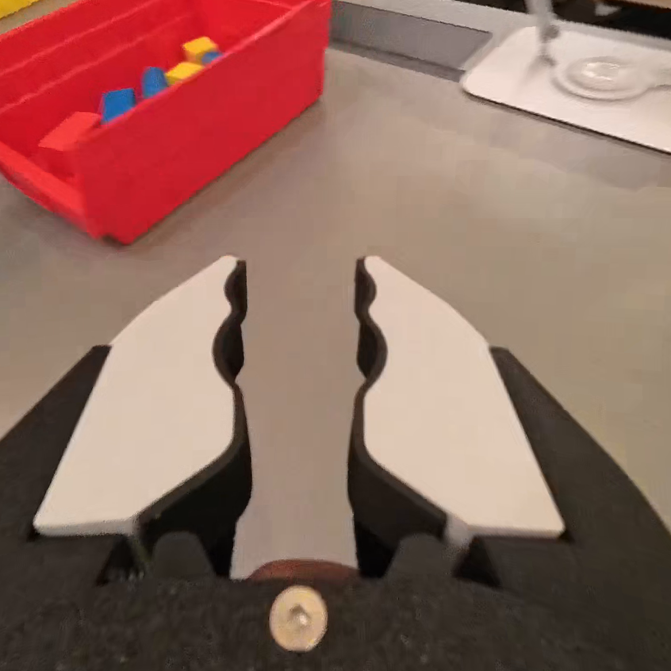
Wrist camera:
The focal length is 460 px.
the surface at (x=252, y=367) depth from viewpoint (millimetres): 302
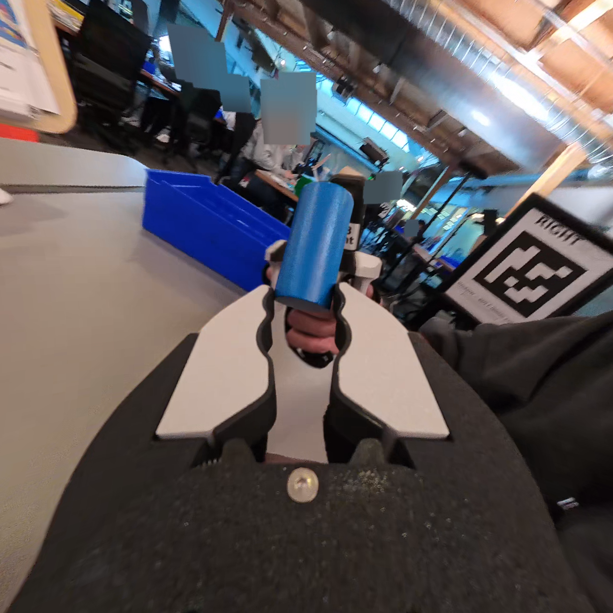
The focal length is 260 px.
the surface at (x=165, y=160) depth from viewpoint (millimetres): 3194
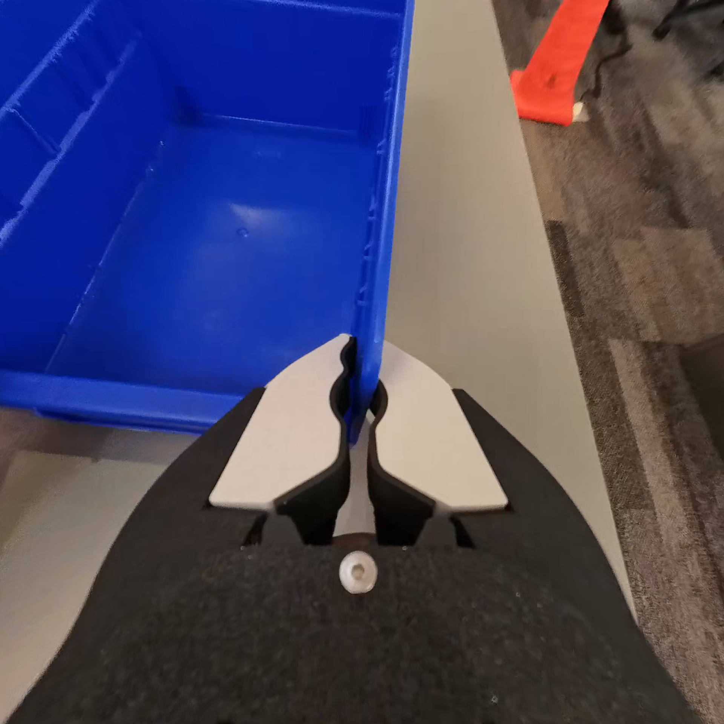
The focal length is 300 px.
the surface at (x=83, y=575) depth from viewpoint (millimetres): 151
